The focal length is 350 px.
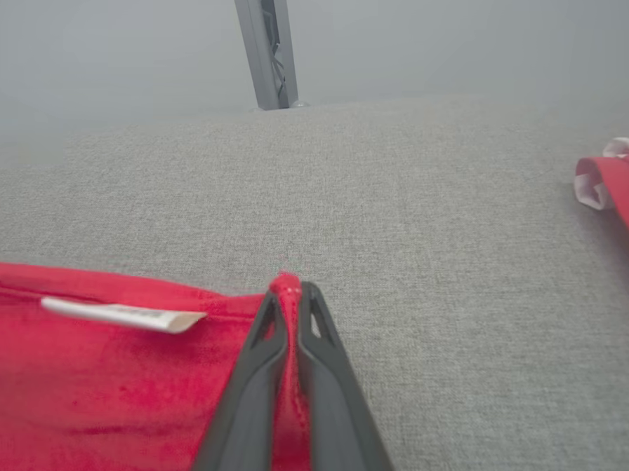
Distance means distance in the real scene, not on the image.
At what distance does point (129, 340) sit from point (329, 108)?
256 mm

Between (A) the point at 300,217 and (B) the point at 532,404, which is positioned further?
(A) the point at 300,217

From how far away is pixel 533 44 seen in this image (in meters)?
0.536

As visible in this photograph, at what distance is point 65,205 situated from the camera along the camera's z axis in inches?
9.02

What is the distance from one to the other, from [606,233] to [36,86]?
31.47 inches

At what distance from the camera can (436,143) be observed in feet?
0.814

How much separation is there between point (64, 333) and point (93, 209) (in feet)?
0.350

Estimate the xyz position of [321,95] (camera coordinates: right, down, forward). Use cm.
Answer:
(0.9, -23.5, 60.6)

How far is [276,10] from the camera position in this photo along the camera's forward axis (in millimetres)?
525

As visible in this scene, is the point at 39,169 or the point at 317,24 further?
the point at 317,24

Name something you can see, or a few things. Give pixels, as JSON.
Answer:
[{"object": "white tag", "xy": [118, 313]}]

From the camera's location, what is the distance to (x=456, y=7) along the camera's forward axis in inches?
20.13

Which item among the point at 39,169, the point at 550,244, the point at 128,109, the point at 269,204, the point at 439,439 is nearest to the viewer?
the point at 439,439

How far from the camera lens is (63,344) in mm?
139

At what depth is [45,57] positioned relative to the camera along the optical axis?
557 millimetres

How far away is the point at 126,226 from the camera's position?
0.205m

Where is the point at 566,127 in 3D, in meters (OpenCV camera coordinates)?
(0.173, -0.074, 0.256)

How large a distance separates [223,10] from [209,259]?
486mm
